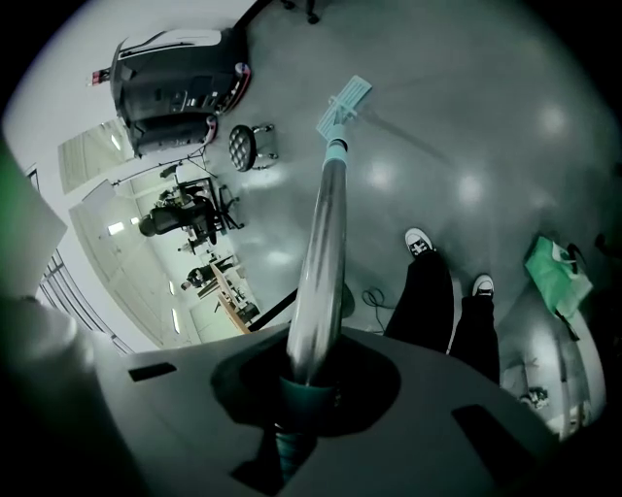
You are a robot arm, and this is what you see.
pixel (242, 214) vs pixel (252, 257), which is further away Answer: pixel (252, 257)
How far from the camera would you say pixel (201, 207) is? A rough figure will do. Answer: 1.4 metres
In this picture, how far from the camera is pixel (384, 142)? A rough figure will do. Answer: 0.5 metres
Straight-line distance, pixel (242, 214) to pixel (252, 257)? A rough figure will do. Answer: 0.8 metres
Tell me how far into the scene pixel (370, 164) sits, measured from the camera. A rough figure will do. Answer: 0.6 metres
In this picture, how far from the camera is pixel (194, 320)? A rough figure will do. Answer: 5.2 metres
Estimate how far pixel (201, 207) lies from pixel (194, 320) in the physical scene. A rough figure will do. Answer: 6.7 metres
